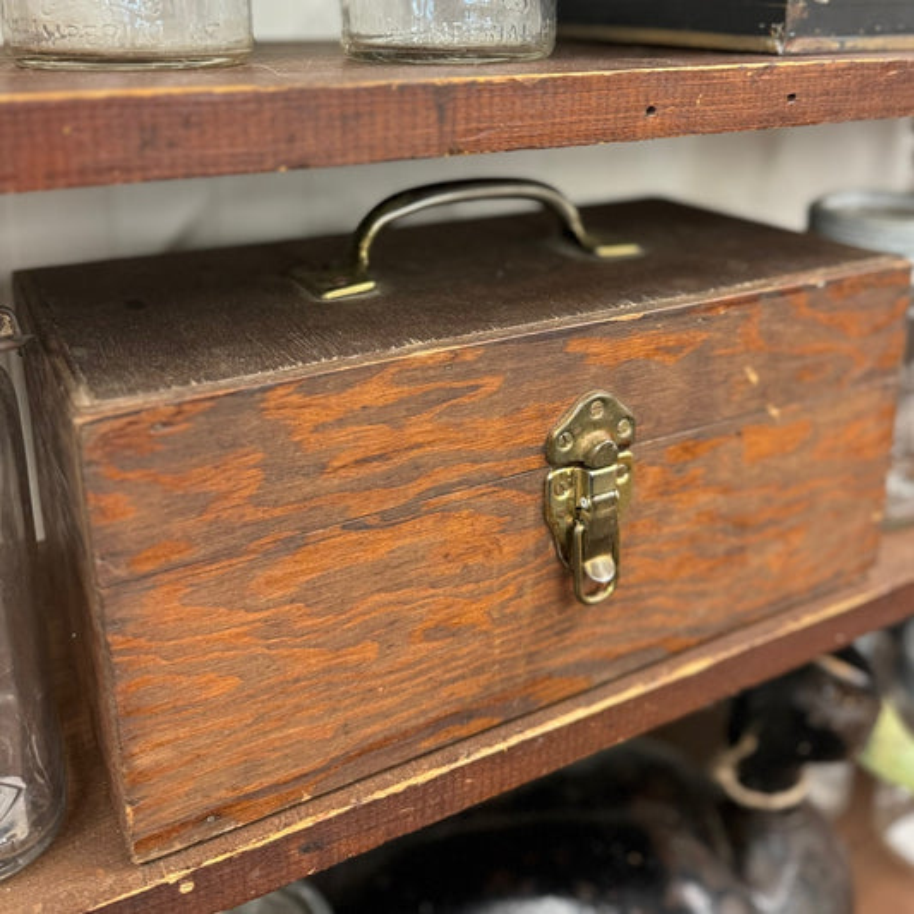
[request] how wide the brass latch is? (Unit: cm) Leave out the unit.
[reply] 3.1
[request] What is the maximum extent of the rusty metal hardware at (441, 196)? (Unit: cm) Leave out the unit.
[reply] 13.1
[request] What's the span of the brass latch along its longest direction? (Unit: cm) Leave out the unit.
[reply] 7.8
[request] I want to know how far the brass latch at (590, 491) is from the rusty metal hardware at (441, 196). (Unit: cm) Leave out the unit.
[reply] 12.4
[request] Give me the depth of the rusty metal hardware at (441, 196). (Unit: cm) Leave out the unit.
[reply] 61.3
